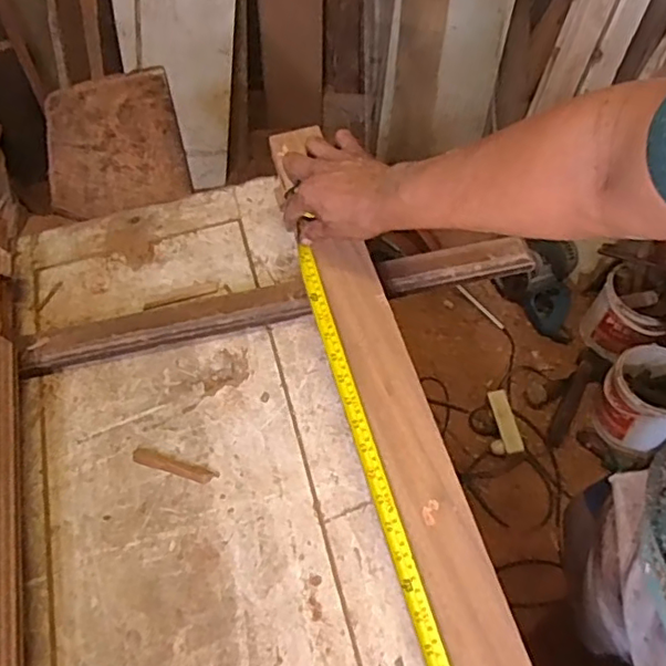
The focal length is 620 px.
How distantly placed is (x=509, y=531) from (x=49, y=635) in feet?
3.340

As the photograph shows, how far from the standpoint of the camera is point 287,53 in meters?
1.863

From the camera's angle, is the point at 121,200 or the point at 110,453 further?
the point at 121,200

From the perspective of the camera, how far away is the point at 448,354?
5.270 feet

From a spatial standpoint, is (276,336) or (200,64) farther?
(200,64)

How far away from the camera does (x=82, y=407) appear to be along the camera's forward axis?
27.58 inches

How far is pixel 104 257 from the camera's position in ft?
2.649

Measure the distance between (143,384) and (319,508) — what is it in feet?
0.812

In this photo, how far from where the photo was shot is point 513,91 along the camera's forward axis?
194.6cm

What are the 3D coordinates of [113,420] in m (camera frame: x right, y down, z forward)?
(-0.243, 0.097, 0.692)

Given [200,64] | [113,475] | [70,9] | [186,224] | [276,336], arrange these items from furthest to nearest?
1. [200,64]
2. [70,9]
3. [186,224]
4. [276,336]
5. [113,475]

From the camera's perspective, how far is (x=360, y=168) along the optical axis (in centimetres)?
62.0

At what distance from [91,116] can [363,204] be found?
61.5 cm

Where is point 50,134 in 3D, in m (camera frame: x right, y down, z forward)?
(-0.448, -0.315, 0.990)

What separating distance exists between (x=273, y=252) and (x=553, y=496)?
954mm

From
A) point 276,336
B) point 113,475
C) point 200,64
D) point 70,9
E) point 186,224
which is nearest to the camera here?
point 113,475

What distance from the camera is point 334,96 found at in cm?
201.7

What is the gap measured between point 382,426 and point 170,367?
269 mm

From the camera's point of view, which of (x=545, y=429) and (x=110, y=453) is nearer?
(x=110, y=453)

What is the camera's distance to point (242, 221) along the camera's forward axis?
82.2 cm

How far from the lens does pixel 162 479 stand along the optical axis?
0.656 m

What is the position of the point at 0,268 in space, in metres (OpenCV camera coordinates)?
(-0.384, -0.075, 0.722)

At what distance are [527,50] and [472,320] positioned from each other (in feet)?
2.812
